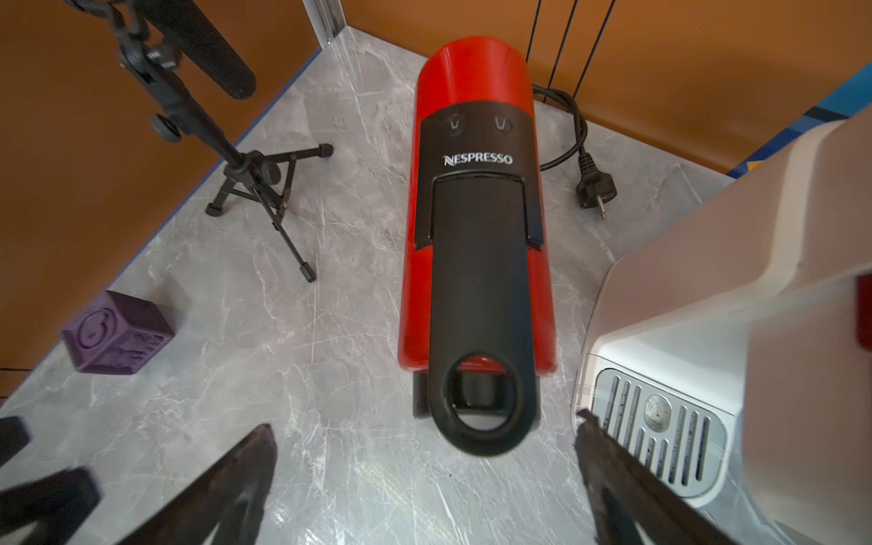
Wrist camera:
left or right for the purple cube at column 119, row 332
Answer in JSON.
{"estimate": "left"}
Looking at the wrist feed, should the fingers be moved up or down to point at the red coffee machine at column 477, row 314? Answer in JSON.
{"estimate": "up"}
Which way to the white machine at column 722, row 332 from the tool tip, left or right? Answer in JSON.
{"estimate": "right"}
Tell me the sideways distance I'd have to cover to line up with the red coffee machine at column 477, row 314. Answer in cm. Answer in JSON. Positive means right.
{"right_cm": 2.0}
